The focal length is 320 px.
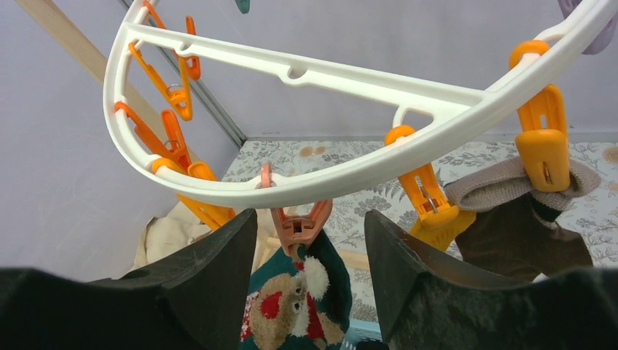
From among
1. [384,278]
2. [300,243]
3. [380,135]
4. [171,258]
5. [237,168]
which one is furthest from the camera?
[237,168]

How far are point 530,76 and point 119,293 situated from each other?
134mm

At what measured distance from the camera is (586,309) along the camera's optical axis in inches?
1.30

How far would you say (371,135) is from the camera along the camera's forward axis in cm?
77.2

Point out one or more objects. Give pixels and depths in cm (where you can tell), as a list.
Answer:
- hanger [364,79]
- orange clip [296,226]: 16.2 cm
- clipped brown sock [525,233]

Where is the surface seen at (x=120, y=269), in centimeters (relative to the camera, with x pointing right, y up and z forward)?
(-43.9, -20.8, 71.7)

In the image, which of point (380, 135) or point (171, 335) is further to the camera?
point (380, 135)

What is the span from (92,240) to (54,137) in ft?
0.72

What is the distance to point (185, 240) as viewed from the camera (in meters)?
0.71

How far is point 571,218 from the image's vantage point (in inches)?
19.11

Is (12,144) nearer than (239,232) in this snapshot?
No

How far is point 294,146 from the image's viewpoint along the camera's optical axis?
2.814 ft

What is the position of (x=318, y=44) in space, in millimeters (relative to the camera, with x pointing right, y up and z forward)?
(13, 265, 620)

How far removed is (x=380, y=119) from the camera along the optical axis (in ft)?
2.38

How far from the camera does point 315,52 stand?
639 mm

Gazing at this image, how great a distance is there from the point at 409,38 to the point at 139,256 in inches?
28.13

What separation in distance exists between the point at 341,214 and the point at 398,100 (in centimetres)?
54.3

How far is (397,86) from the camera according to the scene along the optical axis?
5.01 inches
